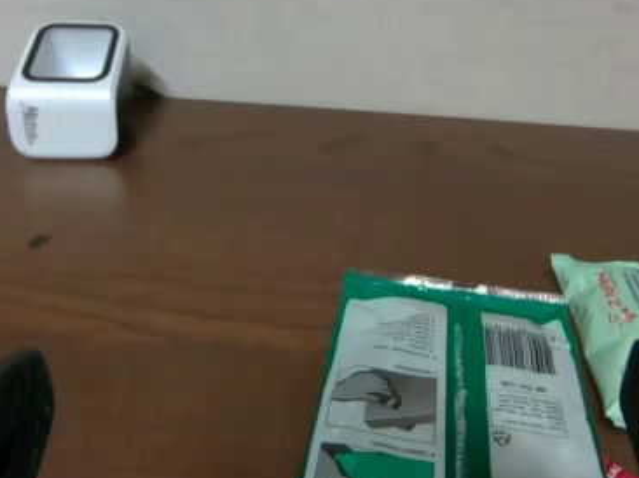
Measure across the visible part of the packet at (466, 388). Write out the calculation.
Real size ≈ 13.1 cm
Edges: (323, 388), (580, 388)
Apparent size = 580 − 323 = 257 px
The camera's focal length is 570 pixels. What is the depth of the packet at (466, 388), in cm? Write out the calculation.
Distance from the camera = focal length × real size ÷ apparent size = 570 × 13.1 ÷ 257 = 29.1 cm
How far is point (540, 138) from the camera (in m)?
0.593
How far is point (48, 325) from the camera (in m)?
0.326
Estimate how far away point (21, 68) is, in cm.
48.2
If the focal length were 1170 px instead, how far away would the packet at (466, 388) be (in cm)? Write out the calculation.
Distance from the camera = focal length × real size ÷ apparent size = 1170 × 13.1 ÷ 257 = 59.6 cm
